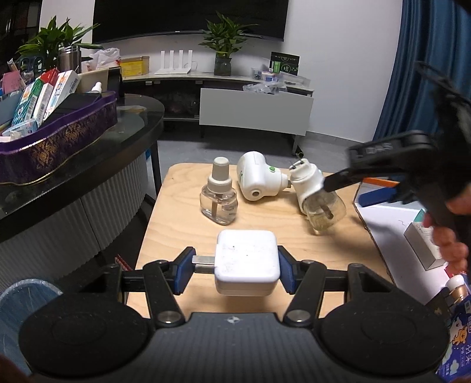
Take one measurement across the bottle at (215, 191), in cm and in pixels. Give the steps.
Actual size ≈ 3.9 cm
Opposite edges: (200, 194), (234, 189)
Apparent size = √((234 − 200)² + (194 − 189)²) = 34 px
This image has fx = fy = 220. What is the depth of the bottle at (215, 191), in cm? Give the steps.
Depth = focal length × actual size / apparent size = 220 × 3.9 / 34 = 25.2 cm
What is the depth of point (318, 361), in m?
0.041
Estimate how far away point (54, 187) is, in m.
0.186
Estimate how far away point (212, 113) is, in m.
1.090
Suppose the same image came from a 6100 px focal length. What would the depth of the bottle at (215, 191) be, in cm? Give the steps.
Depth = focal length × actual size / apparent size = 6100 × 3.9 / 34 = 699.7 cm
